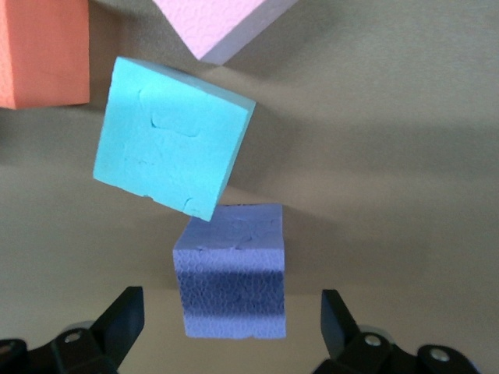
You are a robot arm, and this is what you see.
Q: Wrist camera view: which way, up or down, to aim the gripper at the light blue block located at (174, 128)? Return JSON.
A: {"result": "up"}
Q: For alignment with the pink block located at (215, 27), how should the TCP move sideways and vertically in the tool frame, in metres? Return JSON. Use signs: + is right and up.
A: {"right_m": 0.00, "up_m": 0.13}
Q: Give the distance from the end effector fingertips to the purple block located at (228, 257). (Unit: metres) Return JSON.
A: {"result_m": 0.03}
